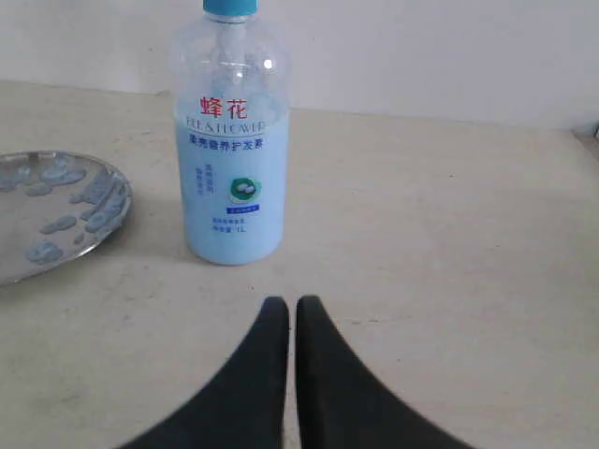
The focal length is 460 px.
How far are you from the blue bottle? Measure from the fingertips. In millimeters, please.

The Euclidean distance from the gripper fingertips to the blue bottle is 226 mm.

